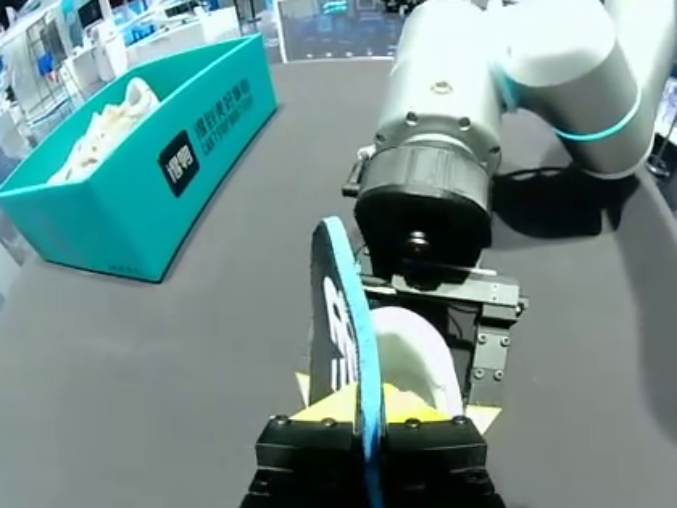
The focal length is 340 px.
Question: depth from camera for the insole at (345, 326)
Answer: about 122 mm

Question: Let me know the depth of the surface at (610, 44).
Answer: about 140 mm

Question: For the surface at (526, 28) and the surface at (642, 176), which is farther from the camera?
Answer: the surface at (642, 176)

Question: Please report the distance between the lens and the surface at (524, 278).
Answer: about 271 mm

Question: What is the distance between the surface at (271, 16) and the insole at (345, 326), measured point to point?
Answer: about 5882 mm

Question: How far is the surface at (271, 16) from me, looking through this camera?
Answer: about 4452 mm

Question: What depth would a depth sensor at the camera report for the surface at (542, 379)?
Answer: about 211 mm

